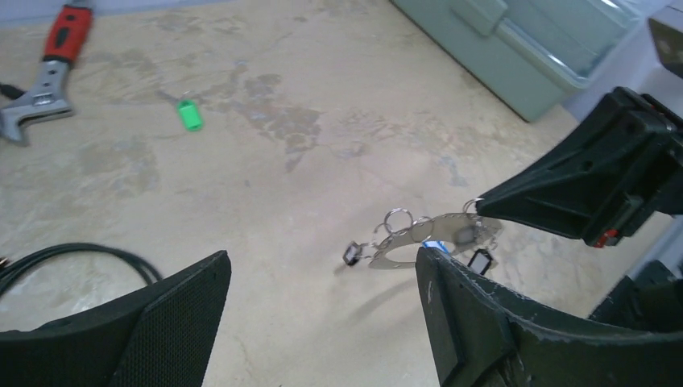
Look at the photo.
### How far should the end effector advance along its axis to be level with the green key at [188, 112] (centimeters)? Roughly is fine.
29 cm.

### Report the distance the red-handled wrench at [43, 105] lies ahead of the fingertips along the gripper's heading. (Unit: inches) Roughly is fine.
10 in.

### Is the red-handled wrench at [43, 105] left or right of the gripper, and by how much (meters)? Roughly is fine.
Left: 0.33 m.

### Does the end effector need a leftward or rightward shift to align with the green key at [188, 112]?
Left.

